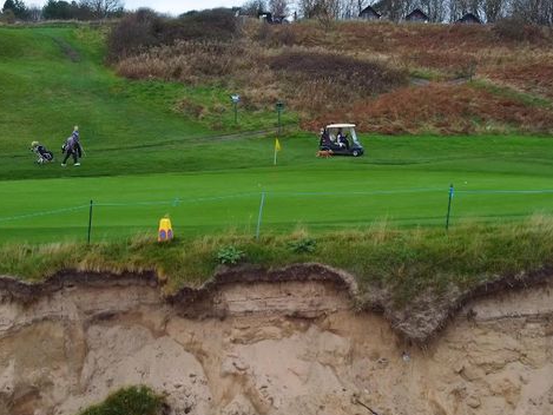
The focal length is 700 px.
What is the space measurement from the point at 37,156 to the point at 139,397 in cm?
2267

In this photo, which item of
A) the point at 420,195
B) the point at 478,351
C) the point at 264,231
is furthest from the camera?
the point at 420,195

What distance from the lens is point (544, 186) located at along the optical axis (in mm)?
19271

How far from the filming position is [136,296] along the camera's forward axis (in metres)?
11.7

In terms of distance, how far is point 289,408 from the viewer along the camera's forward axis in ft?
35.1

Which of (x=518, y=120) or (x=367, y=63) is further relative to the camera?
(x=367, y=63)

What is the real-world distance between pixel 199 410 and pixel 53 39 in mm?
61962

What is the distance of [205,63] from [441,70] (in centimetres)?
2112

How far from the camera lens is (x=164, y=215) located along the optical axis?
15.2m

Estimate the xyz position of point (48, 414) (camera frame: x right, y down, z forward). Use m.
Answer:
(-3.54, 3.22, 10.89)

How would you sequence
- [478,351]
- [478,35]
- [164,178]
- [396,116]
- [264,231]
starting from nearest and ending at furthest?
1. [478,351]
2. [264,231]
3. [164,178]
4. [396,116]
5. [478,35]

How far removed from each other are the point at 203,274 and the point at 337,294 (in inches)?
86.6

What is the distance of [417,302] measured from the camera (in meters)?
11.0

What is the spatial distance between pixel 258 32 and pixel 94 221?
192 ft

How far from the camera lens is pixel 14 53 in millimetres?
58537

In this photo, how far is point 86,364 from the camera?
37.0ft

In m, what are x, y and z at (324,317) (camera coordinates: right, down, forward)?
(0.76, 1.75, 11.19)

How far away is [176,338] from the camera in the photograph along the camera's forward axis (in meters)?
11.4

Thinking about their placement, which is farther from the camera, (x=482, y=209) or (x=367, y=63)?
(x=367, y=63)

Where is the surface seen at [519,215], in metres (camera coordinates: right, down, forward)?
(5.02, 0.16, 14.66)

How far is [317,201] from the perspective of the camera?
17.1 m

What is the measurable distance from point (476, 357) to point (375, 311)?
167cm

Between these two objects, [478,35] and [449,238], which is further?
[478,35]
